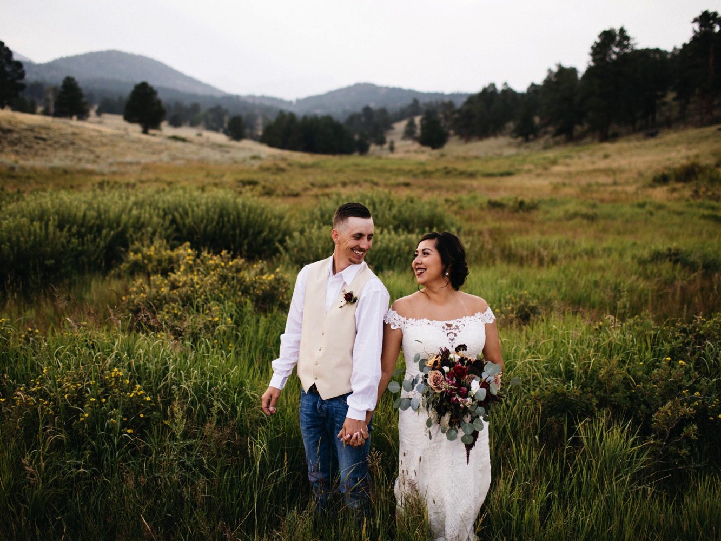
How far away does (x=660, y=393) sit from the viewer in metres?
3.32

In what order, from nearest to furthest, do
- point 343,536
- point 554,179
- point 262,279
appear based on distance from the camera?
point 343,536, point 262,279, point 554,179

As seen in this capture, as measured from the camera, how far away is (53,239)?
23.2ft

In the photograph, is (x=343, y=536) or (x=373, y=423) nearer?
(x=343, y=536)

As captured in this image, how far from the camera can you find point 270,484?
109 inches

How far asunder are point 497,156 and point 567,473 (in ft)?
236

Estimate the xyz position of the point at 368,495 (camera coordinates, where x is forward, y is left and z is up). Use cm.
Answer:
(253, -5, -140)

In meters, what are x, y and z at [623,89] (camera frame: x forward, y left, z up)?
(59.33, -38.33, 26.34)

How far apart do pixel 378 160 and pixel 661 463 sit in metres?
59.2

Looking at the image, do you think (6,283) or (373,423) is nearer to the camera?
(373,423)

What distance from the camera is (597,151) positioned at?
158ft

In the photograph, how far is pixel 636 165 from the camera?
31.8 metres

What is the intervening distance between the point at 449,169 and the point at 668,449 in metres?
41.3

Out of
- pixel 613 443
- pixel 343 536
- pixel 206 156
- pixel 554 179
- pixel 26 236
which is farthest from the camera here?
pixel 206 156

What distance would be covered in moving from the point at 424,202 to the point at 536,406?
395 inches

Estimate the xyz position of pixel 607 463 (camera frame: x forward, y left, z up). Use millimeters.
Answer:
(2860, -1729, -1355)

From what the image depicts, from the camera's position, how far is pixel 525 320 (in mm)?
5422

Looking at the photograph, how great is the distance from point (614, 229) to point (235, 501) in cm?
1227

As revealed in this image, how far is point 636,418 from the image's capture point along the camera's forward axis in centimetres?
345

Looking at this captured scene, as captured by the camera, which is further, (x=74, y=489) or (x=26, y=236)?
(x=26, y=236)

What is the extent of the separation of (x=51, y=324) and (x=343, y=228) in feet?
13.4

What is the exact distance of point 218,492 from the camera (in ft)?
8.68

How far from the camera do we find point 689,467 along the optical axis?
2.90 metres
